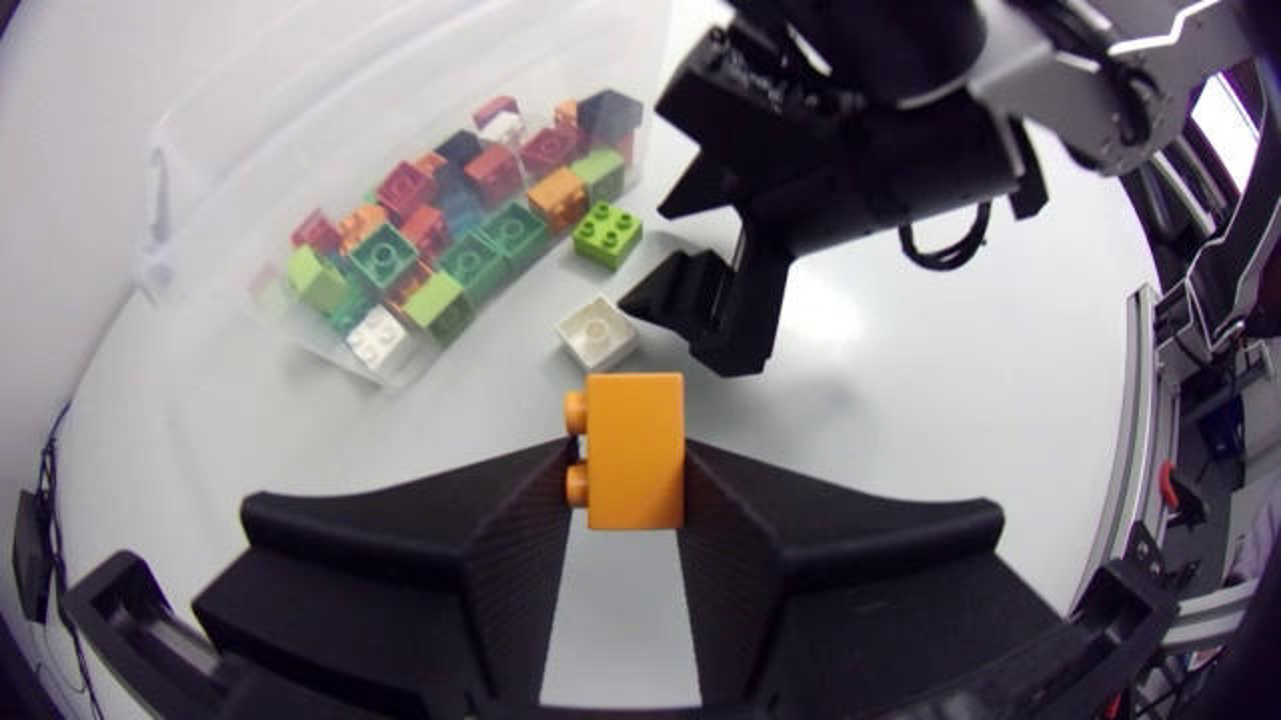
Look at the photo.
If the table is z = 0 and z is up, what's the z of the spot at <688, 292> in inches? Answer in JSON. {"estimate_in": 2.7}
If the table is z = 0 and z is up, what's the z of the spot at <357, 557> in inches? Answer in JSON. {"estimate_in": 7.4}
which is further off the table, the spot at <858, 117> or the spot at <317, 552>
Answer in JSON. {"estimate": "spot at <317, 552>"}
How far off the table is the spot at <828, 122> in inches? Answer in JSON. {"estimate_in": 5.5}
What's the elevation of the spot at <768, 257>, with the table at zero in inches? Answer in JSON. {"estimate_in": 3.2}
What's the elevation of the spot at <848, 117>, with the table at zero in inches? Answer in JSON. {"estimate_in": 5.7}
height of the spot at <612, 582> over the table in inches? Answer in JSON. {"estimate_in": 0.0}
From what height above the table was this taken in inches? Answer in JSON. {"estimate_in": 9.1}
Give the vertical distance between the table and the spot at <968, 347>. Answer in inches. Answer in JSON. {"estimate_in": 0.0}
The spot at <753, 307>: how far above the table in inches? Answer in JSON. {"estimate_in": 3.0}
